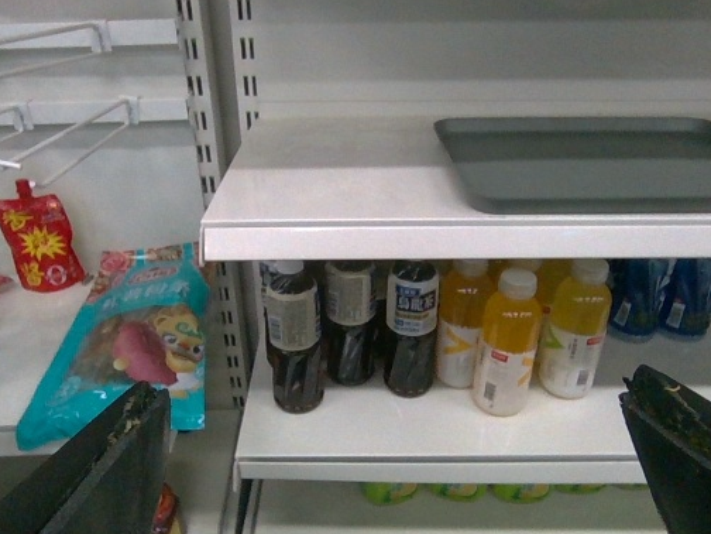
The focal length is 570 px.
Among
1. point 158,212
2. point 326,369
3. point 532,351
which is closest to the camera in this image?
point 532,351

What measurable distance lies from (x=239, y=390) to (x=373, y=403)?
0.390m

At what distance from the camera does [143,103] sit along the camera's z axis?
2.486ft

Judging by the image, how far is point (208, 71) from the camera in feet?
2.507

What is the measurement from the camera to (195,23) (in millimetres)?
730

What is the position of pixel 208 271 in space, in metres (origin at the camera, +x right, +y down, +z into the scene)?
(-0.214, 0.007, 0.821)

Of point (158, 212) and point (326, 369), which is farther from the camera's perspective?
point (158, 212)

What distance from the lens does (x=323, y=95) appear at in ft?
2.542

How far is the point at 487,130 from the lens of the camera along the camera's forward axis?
27.52 inches

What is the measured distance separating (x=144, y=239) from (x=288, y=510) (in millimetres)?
474

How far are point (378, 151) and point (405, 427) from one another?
32.7cm

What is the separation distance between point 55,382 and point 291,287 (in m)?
0.289

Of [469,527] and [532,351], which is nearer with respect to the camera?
[532,351]

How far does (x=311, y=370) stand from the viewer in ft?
2.232

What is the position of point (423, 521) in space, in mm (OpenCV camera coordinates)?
(102, 383, 858)

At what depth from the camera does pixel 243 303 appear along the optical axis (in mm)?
976

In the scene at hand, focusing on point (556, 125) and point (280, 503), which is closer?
point (556, 125)

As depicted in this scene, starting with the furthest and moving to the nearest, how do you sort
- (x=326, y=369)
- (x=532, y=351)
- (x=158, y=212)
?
(x=158, y=212)
(x=326, y=369)
(x=532, y=351)

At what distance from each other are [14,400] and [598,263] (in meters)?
0.684

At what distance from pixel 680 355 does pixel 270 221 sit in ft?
2.059

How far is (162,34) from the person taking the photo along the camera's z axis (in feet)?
2.350

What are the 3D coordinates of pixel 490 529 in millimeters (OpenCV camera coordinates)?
(199, 389, 848)

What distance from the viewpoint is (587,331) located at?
0.669 meters
